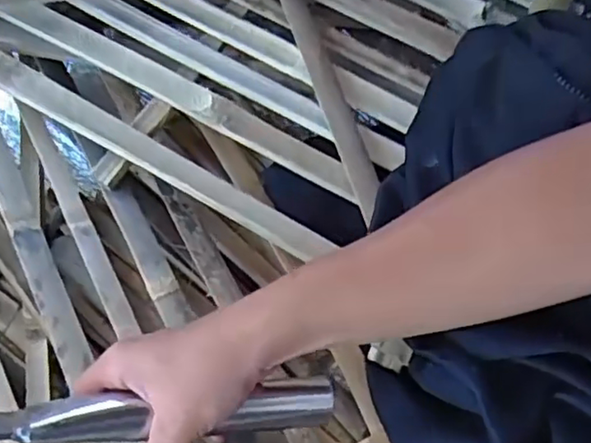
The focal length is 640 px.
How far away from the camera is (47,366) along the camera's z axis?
0.435 m

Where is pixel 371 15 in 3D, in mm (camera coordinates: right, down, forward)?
(66, -179, 567)

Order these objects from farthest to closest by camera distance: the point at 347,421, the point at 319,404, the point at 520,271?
the point at 347,421 → the point at 319,404 → the point at 520,271

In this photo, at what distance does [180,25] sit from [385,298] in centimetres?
32.7

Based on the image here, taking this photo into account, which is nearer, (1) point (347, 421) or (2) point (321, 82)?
(1) point (347, 421)

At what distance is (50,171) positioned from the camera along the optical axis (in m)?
0.495

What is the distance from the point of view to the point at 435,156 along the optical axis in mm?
440

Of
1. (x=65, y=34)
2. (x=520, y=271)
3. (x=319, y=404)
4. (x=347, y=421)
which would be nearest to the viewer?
(x=520, y=271)

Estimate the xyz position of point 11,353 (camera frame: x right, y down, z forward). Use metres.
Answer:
(-0.209, 0.097, 0.462)

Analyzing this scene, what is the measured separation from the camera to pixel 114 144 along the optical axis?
485mm

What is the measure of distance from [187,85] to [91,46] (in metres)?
0.085

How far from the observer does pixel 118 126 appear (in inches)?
19.28

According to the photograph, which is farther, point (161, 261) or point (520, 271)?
point (161, 261)

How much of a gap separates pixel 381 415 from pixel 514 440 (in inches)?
3.84

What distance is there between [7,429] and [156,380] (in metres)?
0.080

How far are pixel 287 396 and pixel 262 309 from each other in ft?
0.250

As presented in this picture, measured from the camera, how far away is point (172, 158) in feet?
1.608

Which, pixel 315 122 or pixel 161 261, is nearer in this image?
pixel 161 261

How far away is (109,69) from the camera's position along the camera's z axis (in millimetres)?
521

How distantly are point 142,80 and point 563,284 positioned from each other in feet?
1.153

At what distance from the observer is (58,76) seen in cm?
53.8

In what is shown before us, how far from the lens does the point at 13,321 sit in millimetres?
466

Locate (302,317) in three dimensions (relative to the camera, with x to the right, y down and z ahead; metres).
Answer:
(0.004, 0.052, 0.342)
